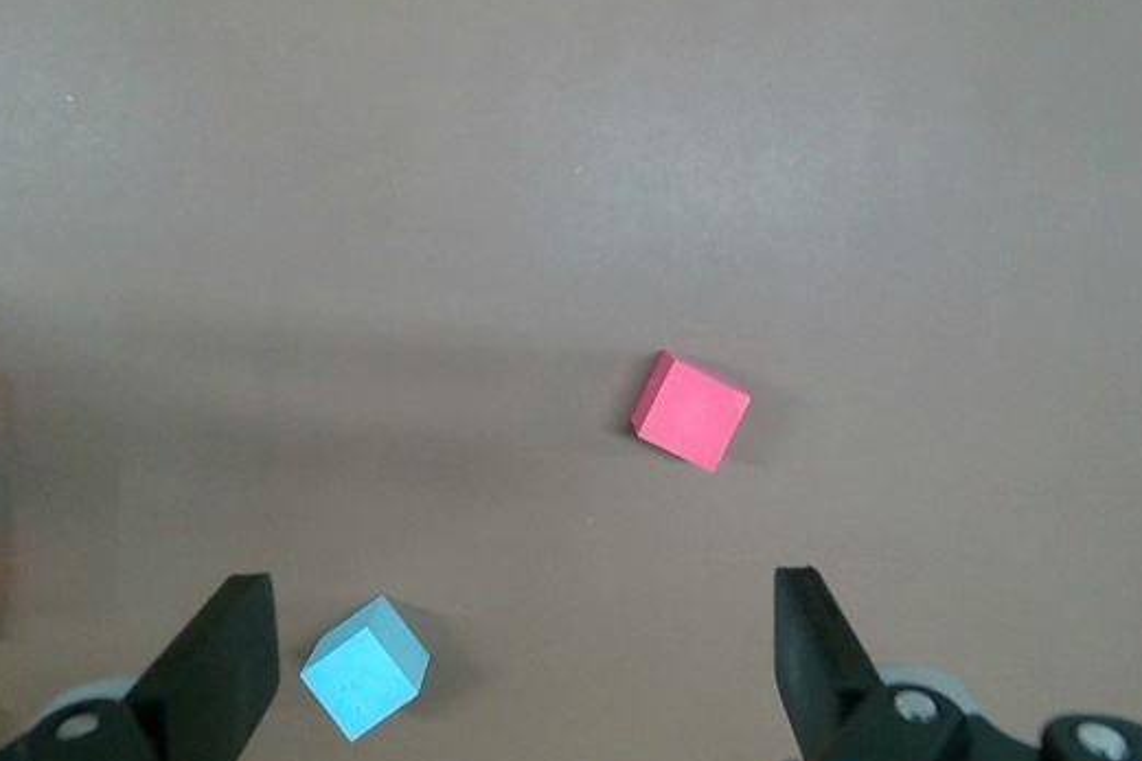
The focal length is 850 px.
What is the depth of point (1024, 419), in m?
0.646
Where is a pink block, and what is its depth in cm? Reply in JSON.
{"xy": [689, 411], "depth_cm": 58.2}
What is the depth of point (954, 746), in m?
0.097
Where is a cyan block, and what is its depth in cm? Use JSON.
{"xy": [367, 667], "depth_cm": 58.3}
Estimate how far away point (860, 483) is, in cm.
64.6
